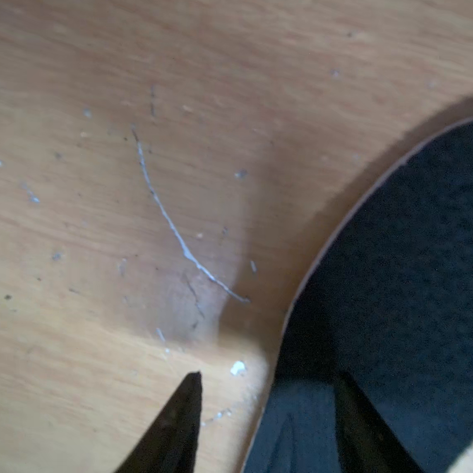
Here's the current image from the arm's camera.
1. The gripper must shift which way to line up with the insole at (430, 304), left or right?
right
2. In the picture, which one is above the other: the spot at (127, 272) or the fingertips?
the spot at (127, 272)
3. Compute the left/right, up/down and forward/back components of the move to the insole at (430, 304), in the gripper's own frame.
0.056 m right, then 0.025 m up, then 0.008 m forward
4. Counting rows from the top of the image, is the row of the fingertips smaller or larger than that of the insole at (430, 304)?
larger
